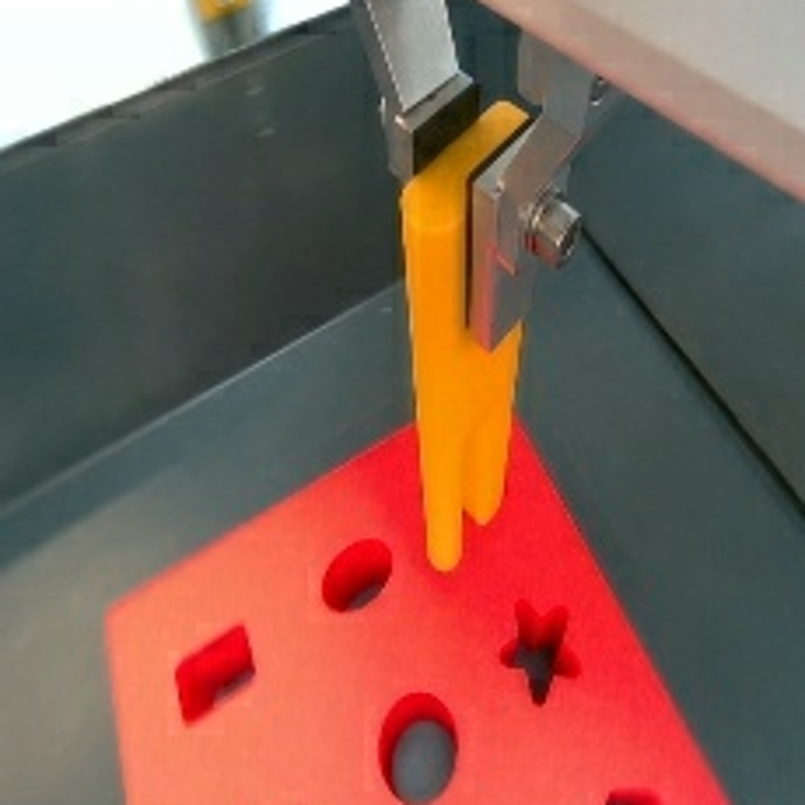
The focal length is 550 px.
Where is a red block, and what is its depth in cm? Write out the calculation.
Position in the image: (267, 684)
Endpoints: (110, 638), (635, 638)
Apparent size = 635 - 110 = 525 px
Actual size: about 25.7 cm
Distance from the camera = focal length * actual size / apparent size = 550 * 25.7 / 525 = 26.9 cm
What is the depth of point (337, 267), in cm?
40.3
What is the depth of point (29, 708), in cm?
30.3
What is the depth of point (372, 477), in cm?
30.2
